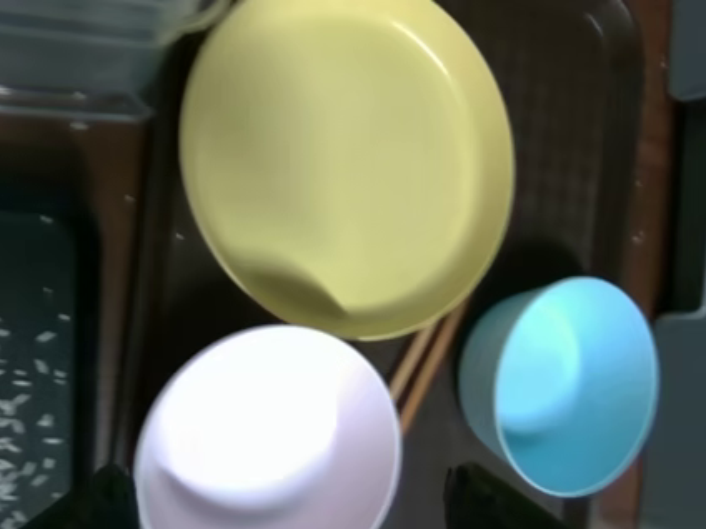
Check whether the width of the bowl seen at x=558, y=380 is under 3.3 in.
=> no
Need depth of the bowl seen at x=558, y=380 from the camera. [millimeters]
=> I'd estimate 343 mm.
